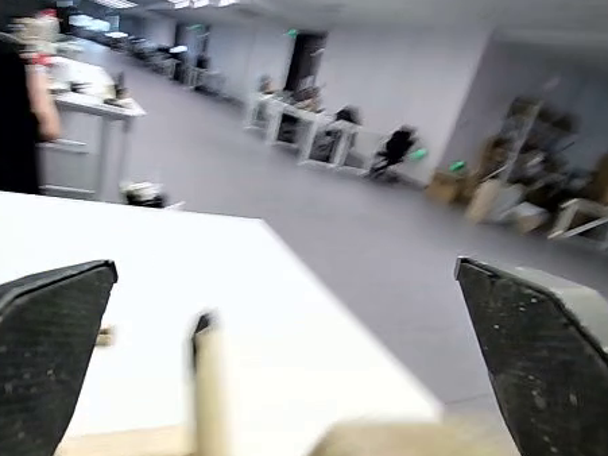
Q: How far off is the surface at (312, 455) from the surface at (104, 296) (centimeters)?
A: ~8.0 centimeters
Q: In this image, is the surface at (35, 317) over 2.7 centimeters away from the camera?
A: Yes
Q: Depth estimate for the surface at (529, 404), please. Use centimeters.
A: ~7.4 centimeters
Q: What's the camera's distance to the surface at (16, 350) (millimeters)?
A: ~60 millimeters
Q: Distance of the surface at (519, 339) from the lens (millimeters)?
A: ~77 millimeters
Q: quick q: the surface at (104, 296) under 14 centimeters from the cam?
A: Yes
